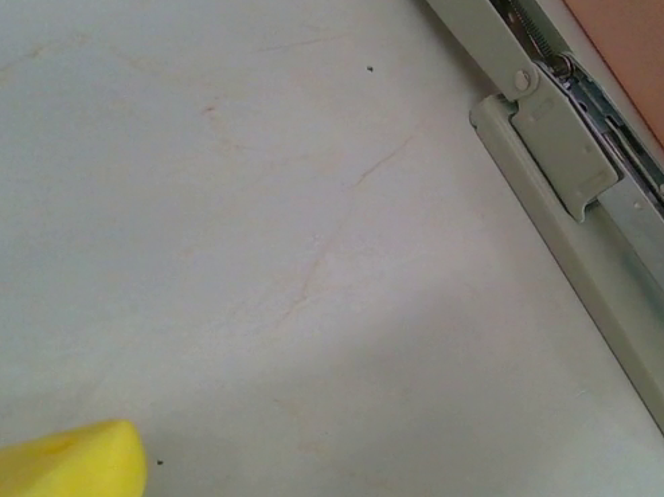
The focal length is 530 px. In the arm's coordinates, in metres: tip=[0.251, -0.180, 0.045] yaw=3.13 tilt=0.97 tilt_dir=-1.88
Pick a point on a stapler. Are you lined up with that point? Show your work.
Stapler: at (644, 219)
Going straight down, the gripper lands at: (353, 460)
Gap right in the image ≈ 0.072 m
Gap up in the image ≈ 0.063 m
Image right, in the arm's axes = (cos(yaw), sin(yaw)) = (cos(3.13), sin(3.13)) = (-1.000, 0.012)
Image up, in the arm's axes = (-sin(yaw), cos(yaw)) = (-0.012, -1.000)
Move = gap right × image right + gap up × image up = 0.072 × (-1.000, 0.012) + 0.063 × (-0.012, -1.000) = (-0.073, -0.062) m
Target = tip + move = (0.251, -0.180) + (-0.073, -0.062) = (0.178, -0.242) m
Length of the move = √((-0.073)² + (-0.062)²) = 0.096 m
Lined up (within 0.02 m)? 0.096 ≥ 0.02, so no
